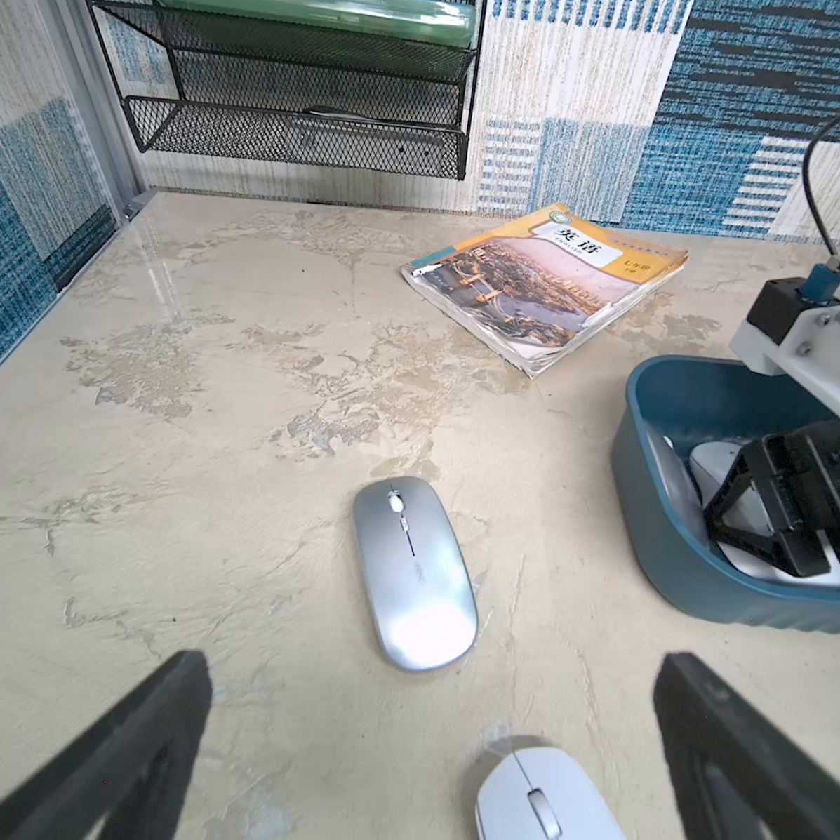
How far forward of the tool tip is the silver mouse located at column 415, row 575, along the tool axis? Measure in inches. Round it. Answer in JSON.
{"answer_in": 5}

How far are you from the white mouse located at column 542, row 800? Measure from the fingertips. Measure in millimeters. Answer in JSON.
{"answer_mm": 150}

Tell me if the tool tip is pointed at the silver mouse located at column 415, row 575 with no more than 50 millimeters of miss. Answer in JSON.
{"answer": false}

